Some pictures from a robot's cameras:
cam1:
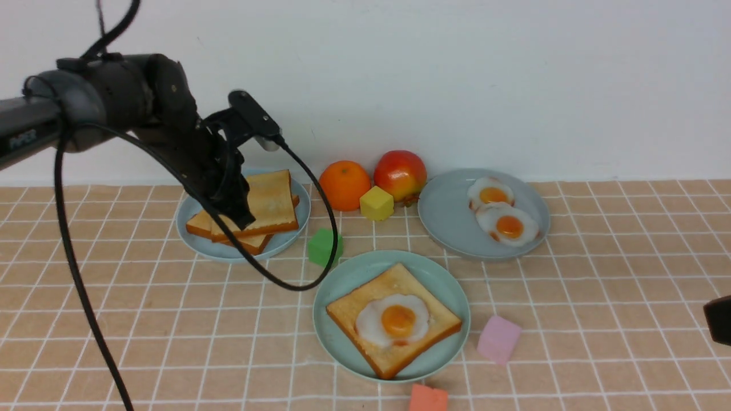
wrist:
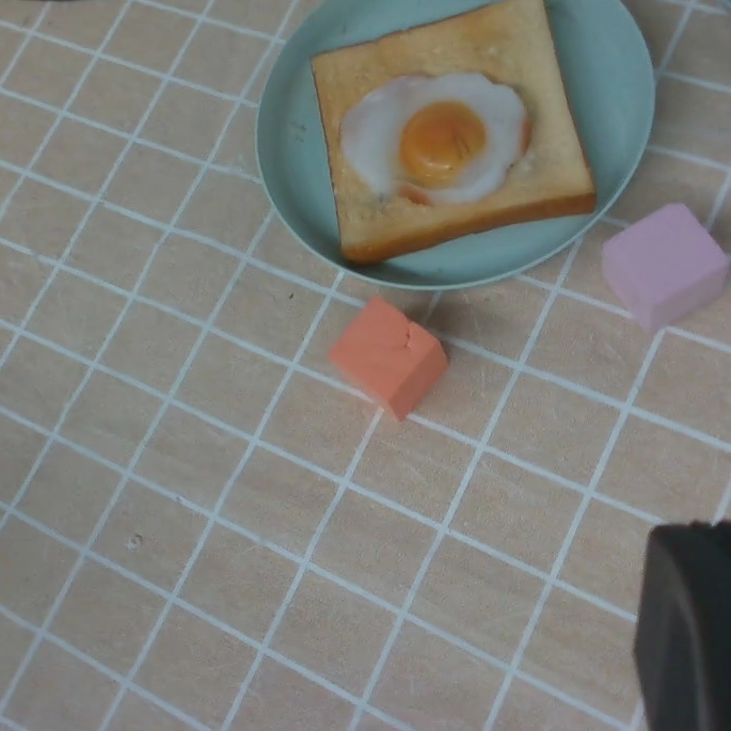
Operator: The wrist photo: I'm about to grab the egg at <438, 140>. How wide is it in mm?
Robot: Best guess: 86 mm.
